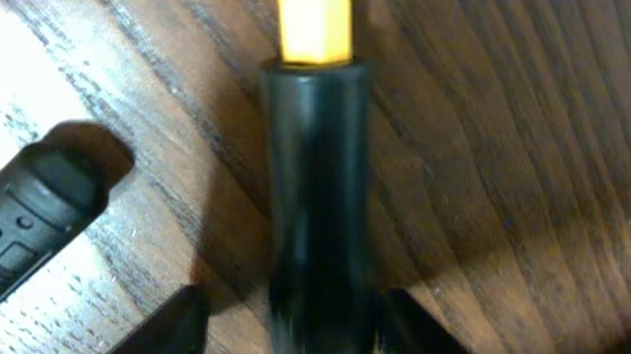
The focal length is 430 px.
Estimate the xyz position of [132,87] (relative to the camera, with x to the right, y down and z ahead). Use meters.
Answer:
(-0.033, -0.016, 0.077)

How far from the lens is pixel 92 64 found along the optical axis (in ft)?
0.242

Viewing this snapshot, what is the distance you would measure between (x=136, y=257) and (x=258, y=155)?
0.116ft

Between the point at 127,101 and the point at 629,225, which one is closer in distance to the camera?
the point at 127,101

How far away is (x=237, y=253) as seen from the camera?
9.5 centimetres

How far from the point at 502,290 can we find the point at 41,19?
0.384 ft

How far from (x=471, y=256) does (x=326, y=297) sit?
0.137 ft

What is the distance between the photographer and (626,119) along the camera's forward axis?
0.315ft

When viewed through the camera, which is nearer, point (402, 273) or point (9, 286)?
point (9, 286)

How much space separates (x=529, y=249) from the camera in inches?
4.25

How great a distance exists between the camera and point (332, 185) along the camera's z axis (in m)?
0.074

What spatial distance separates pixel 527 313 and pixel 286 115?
0.090 metres

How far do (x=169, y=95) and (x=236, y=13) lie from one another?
1.9cm

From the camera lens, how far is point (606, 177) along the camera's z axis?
4.02 inches

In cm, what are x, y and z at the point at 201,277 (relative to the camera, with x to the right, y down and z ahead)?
(-2.6, 2.2, 9.7)

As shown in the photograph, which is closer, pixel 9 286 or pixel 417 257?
pixel 9 286

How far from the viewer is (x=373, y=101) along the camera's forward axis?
3.34 inches

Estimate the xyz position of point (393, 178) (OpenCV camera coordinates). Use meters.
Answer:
(0.016, 0.000, 0.093)

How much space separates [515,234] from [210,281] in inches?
2.84

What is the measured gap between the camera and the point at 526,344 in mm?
123

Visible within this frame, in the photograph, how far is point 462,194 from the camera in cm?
9.8
